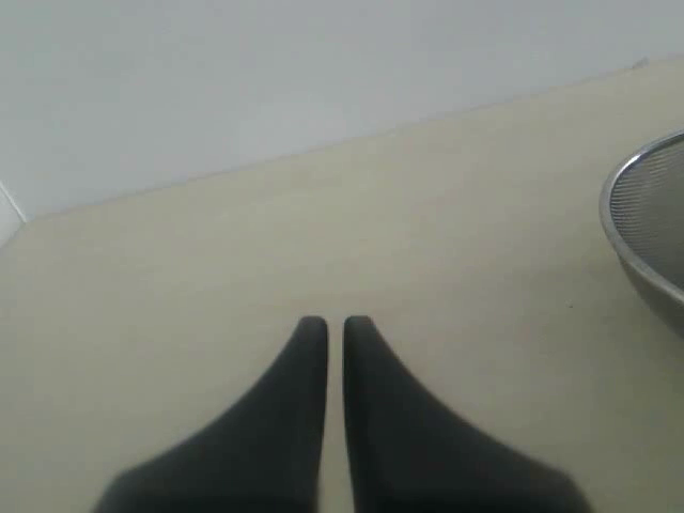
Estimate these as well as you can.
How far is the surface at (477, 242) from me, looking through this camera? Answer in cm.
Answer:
That's 45.4 cm.
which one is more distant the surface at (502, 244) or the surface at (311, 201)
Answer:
The surface at (311, 201), by depth.
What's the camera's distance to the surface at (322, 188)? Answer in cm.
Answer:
61.7 cm, roughly.
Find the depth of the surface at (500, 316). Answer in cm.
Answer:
About 37.5 cm from the camera.
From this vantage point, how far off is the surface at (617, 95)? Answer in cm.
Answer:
Approximately 61.5 cm.
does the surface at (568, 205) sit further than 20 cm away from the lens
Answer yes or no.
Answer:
yes
